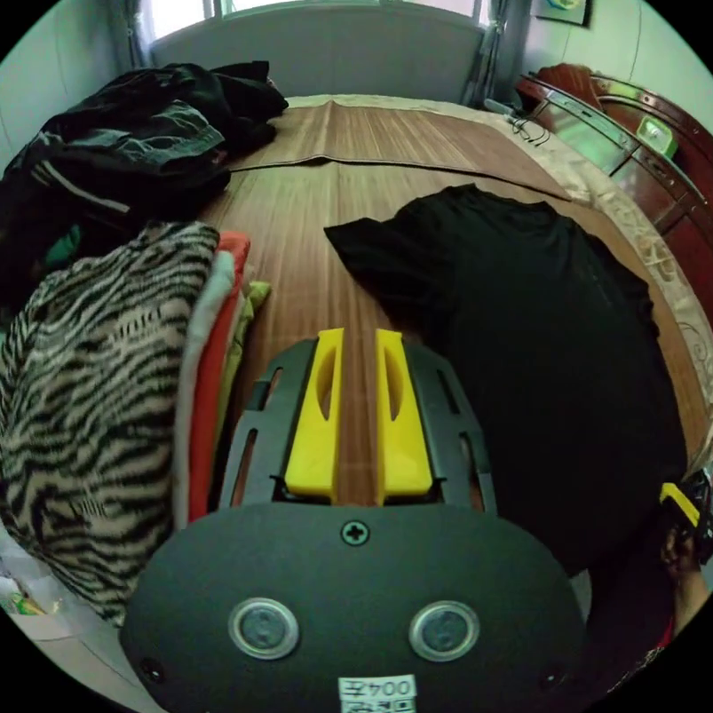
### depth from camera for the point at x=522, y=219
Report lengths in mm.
Roughly 413 millimeters.

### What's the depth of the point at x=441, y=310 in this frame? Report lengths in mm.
Roughly 300 millimeters.

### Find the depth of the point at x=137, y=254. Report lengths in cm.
Roughly 17.3 centimeters.

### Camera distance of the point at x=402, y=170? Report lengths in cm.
Roughly 46.3 centimeters.

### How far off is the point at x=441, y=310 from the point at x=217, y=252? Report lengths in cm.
Roughly 26.7 centimeters.

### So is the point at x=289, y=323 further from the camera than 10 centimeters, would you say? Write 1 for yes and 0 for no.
1

